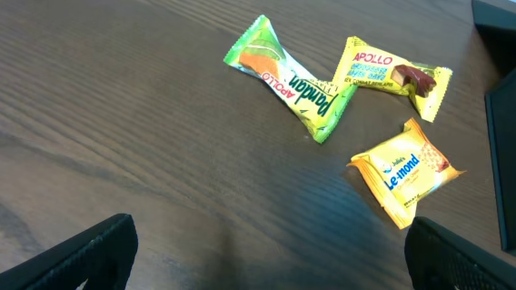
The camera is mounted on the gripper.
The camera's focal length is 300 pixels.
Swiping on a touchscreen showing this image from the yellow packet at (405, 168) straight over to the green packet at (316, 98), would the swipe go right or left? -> left
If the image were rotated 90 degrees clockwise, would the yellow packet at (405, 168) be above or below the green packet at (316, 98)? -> below
